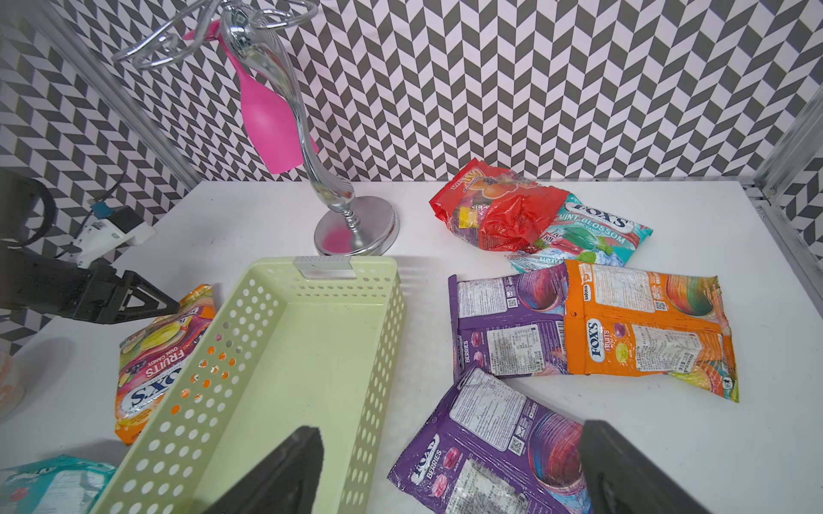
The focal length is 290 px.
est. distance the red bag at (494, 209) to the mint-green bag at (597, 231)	5.7 in
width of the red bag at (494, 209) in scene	6.7 in
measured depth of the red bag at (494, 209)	16.1 in
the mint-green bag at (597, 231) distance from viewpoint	16.0 in
